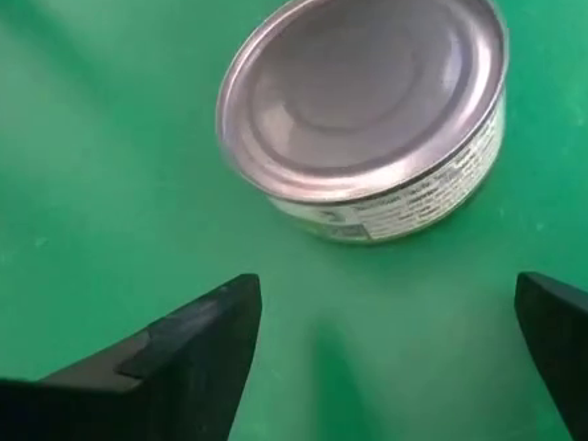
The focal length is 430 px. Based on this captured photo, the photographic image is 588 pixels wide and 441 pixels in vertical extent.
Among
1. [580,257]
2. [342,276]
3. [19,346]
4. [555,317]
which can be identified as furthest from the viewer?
[19,346]

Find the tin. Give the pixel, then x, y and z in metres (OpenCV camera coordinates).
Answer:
(366,103), at (0.018, -0.029, 0.106)

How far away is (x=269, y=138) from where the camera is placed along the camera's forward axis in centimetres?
11.4

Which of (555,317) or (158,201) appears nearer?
(555,317)

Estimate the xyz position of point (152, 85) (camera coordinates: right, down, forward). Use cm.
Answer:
(-6.6, -6.4, 21.4)

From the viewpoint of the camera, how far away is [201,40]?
0.703 ft

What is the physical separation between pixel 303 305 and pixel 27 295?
0.393ft

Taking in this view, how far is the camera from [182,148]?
185 mm

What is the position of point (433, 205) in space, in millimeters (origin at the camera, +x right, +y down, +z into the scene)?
(36, -4, 107)

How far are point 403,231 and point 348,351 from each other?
37 mm

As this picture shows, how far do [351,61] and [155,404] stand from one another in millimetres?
91

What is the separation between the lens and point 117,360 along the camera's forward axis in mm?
67

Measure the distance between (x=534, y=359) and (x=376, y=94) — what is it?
73 mm

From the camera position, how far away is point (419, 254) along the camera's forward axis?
12.2 cm

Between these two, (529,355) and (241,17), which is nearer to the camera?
(529,355)

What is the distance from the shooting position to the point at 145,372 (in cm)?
6.4

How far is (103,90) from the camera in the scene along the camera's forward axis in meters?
0.228

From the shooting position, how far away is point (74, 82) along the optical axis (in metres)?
0.244
